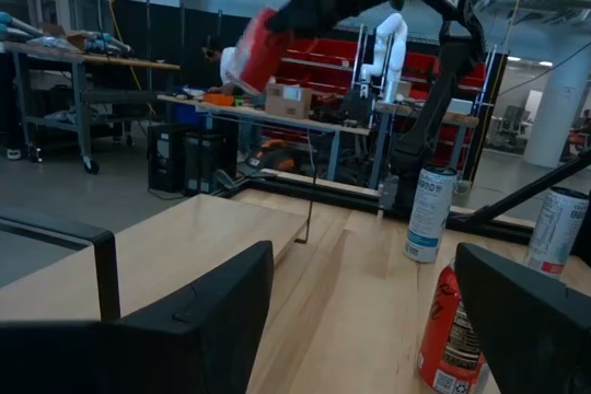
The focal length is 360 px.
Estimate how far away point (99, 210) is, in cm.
261.5
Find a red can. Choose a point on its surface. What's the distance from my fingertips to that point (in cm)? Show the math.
Where the fingertips would meet: at (374, 262), depth ~ 11.0 cm
Red can: at (263, 45), depth ~ 50.7 cm
Forward = object depth - fingertip depth = 50.7 - 11.0 = 39.7 cm
Right of the fingertips ~ -12.3 cm
Down from the fingertips ~ -24.2 cm
Straight-line distance = sqrt(forward**2 + right**2 + down**2) = sqrt(39.7**2 + (-12.3)**2 + (-24.2)**2) = 48.1 cm
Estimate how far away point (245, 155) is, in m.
3.48
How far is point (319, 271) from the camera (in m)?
0.51
